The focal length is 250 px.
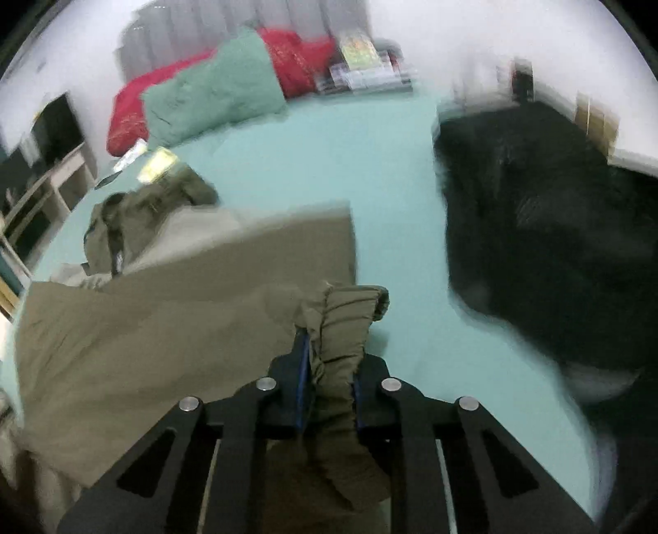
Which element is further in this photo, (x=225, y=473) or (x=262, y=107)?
(x=262, y=107)

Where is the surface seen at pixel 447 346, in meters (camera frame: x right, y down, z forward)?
(0.091, 0.056, 0.171)

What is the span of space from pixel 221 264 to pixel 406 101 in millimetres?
705

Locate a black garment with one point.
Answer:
(554, 245)

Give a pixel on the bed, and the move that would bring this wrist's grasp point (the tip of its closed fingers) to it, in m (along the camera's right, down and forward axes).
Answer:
(329, 155), offset (0.003, -0.231, 0.264)

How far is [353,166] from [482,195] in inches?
8.26

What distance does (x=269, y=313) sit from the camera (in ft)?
0.577

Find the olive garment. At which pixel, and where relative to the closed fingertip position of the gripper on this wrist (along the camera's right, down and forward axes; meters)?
(164, 321), offset (-0.137, 0.005, 0.049)

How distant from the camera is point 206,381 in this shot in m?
0.149

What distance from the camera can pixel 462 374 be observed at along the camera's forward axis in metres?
0.154

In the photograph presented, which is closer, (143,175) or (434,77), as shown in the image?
(143,175)

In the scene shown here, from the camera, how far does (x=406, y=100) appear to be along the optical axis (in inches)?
23.23

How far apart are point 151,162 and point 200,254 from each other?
1.761 feet

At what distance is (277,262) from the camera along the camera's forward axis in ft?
0.672

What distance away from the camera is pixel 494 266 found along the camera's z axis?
0.178 metres

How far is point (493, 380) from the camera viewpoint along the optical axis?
143 millimetres

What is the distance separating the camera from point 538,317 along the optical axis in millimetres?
142

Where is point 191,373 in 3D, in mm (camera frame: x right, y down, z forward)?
(-96, 72, 152)

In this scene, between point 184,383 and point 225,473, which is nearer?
point 225,473

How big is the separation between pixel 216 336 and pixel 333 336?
10.4cm
